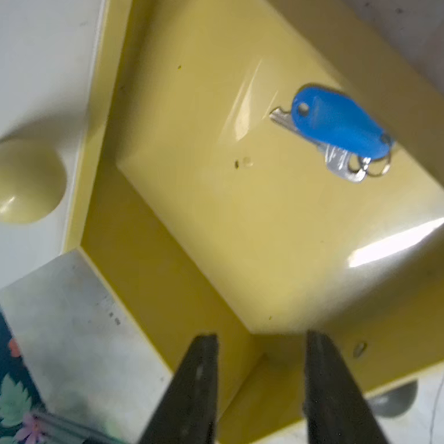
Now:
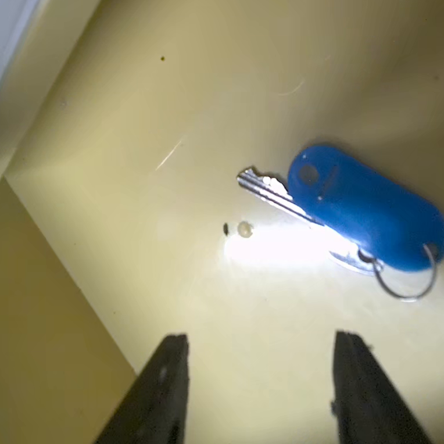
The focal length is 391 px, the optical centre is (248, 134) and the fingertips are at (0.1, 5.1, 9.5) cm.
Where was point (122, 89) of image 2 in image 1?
[165, 92]
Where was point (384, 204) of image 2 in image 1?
[349, 117]
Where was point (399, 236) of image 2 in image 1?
[364, 136]
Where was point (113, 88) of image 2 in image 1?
[160, 92]
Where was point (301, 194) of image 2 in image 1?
[300, 124]
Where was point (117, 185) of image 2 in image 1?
[176, 154]
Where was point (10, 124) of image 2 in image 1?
[94, 111]
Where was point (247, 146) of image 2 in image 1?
[246, 108]
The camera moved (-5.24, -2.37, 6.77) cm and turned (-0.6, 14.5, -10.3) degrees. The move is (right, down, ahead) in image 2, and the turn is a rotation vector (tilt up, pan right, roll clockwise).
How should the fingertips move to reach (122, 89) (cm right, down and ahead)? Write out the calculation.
Match in image 1: (165, 92)
Lens distortion: small
Without the rotation = (165, 92) rotated by (0.6, -14.5, 10.3) degrees = (64, 59)
Disparity in x = 64 - 122 = -58 px
Pixels from centre = 64 - 248 = -184 px
Depth = (focal length × move right - pixels from centre × move ahead) / disparity = (391 × (-5.24) - (-184) × 6.77) / (-58) = (-2048.84 - (-1245.68)) / (-58) = -803.16 / (-58) = 13.8 cm
Right of the camera = (x - centre x) × depth / focal length = (122 - 248) × 13.8 / 391 = -4.4 cm
Down from the camera = (y - centre y) × depth / focal length = (89 - 134) × 13.8 / 391 = -1.6 cm
From the fingertips = (right, down, depth) - fingertips = (-4.4, -1.6, 13.8) - (0.1, 5.1, 9.5) = (-4.5, -6.7, 4.3) cm
Between the fingers? no
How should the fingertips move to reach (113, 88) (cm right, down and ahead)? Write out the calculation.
Match in image 1: (160, 92)
Lens distortion: small
Without the rotation = (160, 92) rotated by (0.6, -14.5, 10.3) degrees = (58, 58)
Disparity in x = 58 - 113 = -55 px
Pixels from centre = 58 - 248 = -190 px
Depth = (focal length × move right - pixels from centre × move ahead) / disparity = (391 × (-5.24) - (-190) × 6.77) / (-55) = (-2048.84 - (-1286.3)) / (-55) = -762.54 / (-55) = 13.9 cm
Right of the camera = (x - centre x) × depth / focal length = (113 - 248) × 13.9 / 391 = -4.8 cm
Down from the camera = (y - centre y) × depth / focal length = (88 - 134) × 13.9 / 391 = -1.6 cm
From the fingertips = (right, down, depth) - fingertips = (-4.8, -1.6, 13.9) - (0.1, 5.1, 9.5) = (-4.9, -6.7, 4.4) cm
Between the fingers? no
